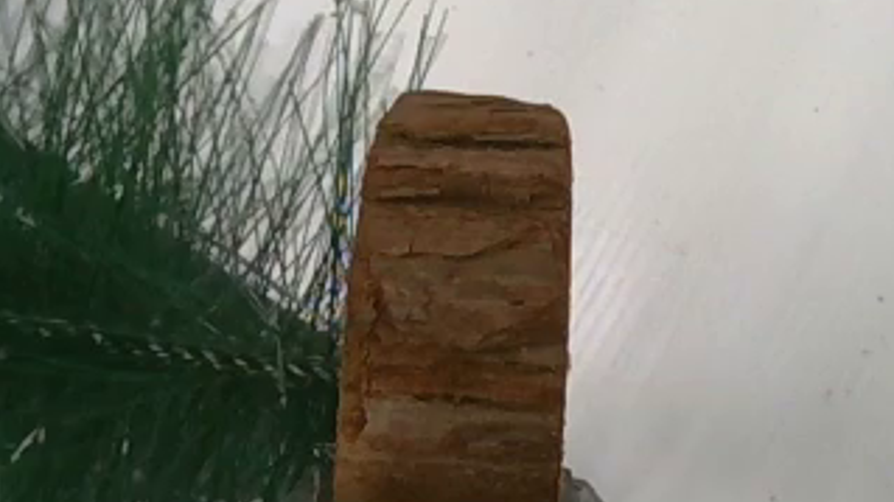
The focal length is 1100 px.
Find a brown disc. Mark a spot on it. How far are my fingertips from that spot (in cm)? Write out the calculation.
Where the fingertips would meet: pixel (454, 500), depth ≈ 14.9 cm
Brown disc: pixel (447, 469), depth ≈ 12.3 cm
Ahead = object depth − fingertip depth = 12.3 − 14.9 = -2.6 cm
Right of the fingertips ≈ 0.0 cm
Down from the fingertips ≈ -0.7 cm
Total distance = √(ahead² + right² + down²) = √((-2.6)² + 0.0² + (-0.7)²) = 2.7 cm
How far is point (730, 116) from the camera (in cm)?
35.5
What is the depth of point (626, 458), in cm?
35.3
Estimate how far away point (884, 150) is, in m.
0.327
